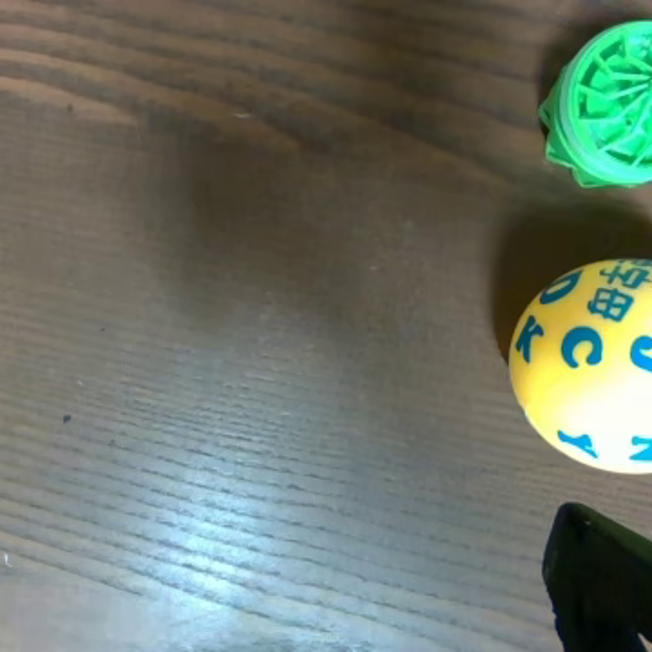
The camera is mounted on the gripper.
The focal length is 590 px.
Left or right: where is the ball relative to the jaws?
right
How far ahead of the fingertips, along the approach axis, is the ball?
2.7 inches
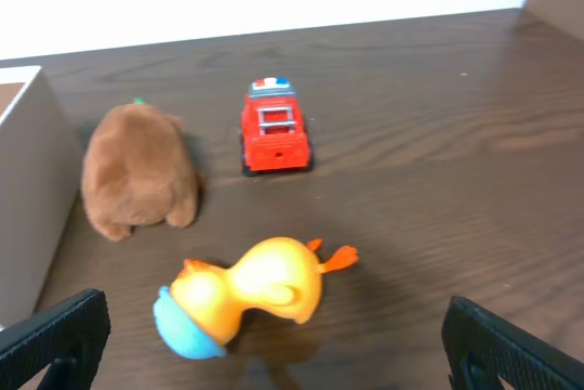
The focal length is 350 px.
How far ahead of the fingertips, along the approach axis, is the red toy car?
8.1 inches
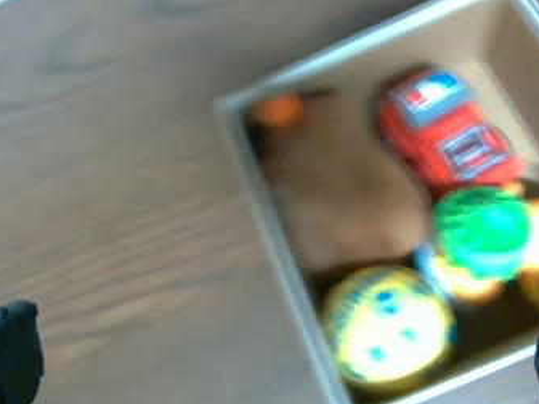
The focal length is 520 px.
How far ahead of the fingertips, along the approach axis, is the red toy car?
8.2 inches
